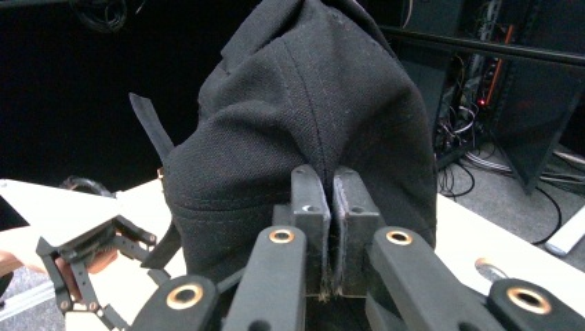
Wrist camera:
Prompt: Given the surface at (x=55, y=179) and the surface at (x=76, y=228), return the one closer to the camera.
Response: surface at (x=76, y=228)

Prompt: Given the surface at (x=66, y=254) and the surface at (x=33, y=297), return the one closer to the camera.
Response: surface at (x=66, y=254)

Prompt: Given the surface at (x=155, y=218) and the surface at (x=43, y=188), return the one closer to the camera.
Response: surface at (x=43, y=188)

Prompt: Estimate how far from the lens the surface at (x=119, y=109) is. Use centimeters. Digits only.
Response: 110.9

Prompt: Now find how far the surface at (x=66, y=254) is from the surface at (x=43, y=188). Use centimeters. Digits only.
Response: 7.0

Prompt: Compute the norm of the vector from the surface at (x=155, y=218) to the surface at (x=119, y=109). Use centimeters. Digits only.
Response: 73.6

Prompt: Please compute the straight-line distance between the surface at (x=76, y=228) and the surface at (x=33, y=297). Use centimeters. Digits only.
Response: 122.2

